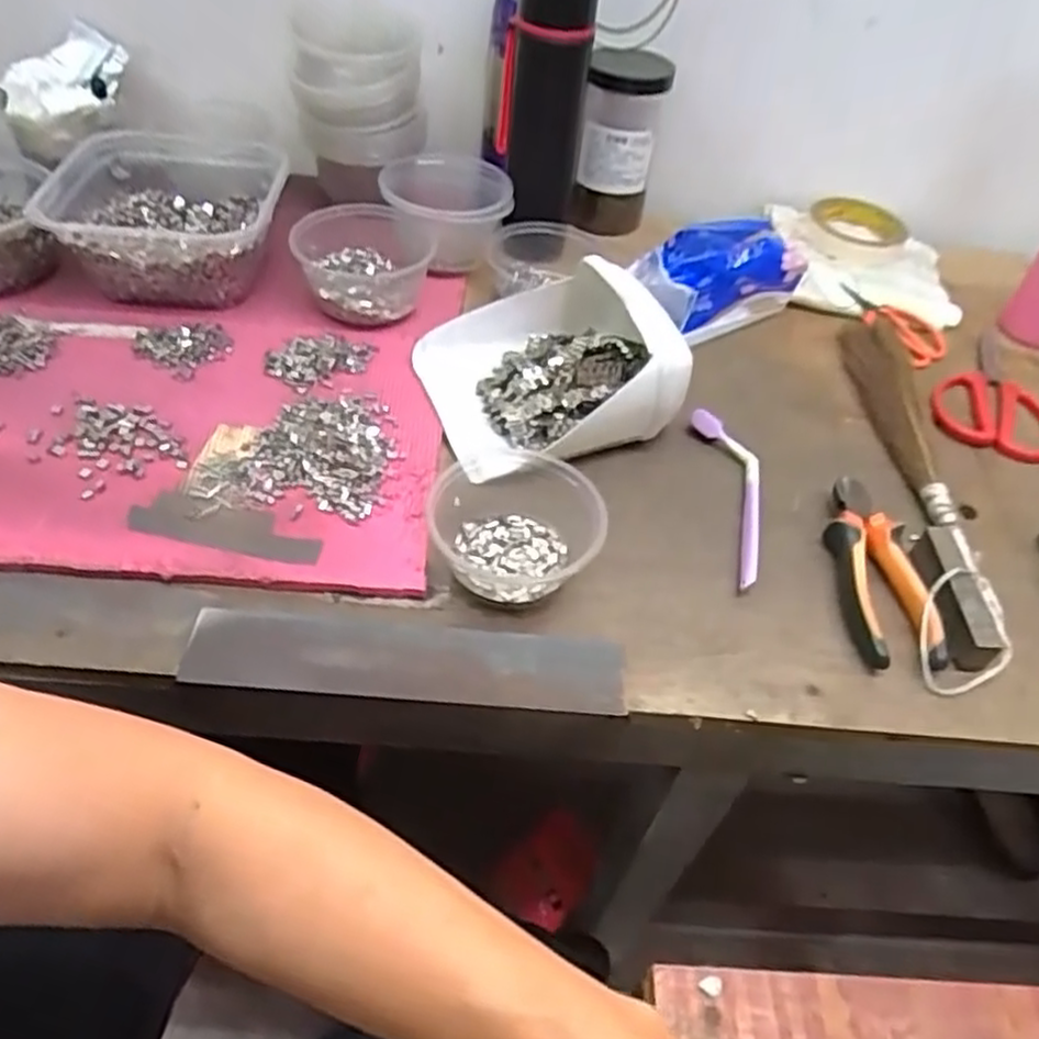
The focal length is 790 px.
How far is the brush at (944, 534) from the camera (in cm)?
60.0
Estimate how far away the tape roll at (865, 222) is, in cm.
81.9
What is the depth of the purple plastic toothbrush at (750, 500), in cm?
57.0
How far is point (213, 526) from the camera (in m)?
0.500
